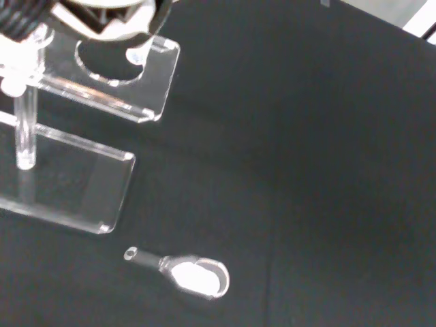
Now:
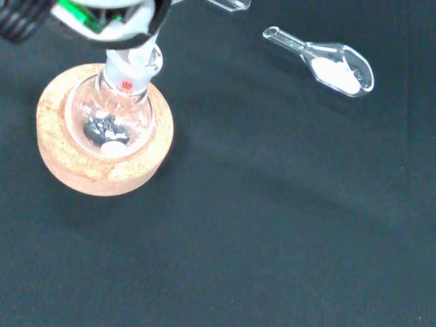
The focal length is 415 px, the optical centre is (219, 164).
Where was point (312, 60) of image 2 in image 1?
[171, 270]
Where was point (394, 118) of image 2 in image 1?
[252, 311]
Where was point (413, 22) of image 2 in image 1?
[276, 205]
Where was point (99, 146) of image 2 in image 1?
out of view
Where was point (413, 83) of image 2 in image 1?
[272, 269]
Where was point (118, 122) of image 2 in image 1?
out of view
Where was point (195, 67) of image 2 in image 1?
[54, 305]
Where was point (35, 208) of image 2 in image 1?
out of view
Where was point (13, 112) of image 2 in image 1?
out of view
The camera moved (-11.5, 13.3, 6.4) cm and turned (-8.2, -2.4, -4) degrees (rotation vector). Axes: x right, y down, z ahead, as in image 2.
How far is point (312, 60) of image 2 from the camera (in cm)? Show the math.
Same point in image 1: (171, 270)
Lens distortion: small
Corrected for the turn = (171, 270) rotated by (8.2, 2.4, 4) degrees = (185, 205)
Disparity in y = 205 - 60 = 145 px
Pixels from centre = 205 - 164 = 41 px
Depth = (focal length * move down - pixels from centre * move ahead) / disparity = (415 * 13.3 - 41 * 6.4) / 145 = (5519.5 - 262.4) / 145 = 5257.1 / 145 = 36.3 cm
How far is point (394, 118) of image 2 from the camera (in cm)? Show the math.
Same point in image 1: (252, 311)
Lens distortion: small
Corrected for the turn = (252, 311) rotated by (8.2, 2.4, 4) degrees = (260, 250)
Disparity in x = 260 - 394 = -134 px
Pixels from centre = 260 - 219 = 41 px
Depth = (focal length * move right - pixels from centre * move ahead) / disparity = (415 * (-11.5) - 41 * 6.4) / (-134) = (-4772.5 - 262.4) / (-134) = -5034.9 / (-134) = 37.6 cm
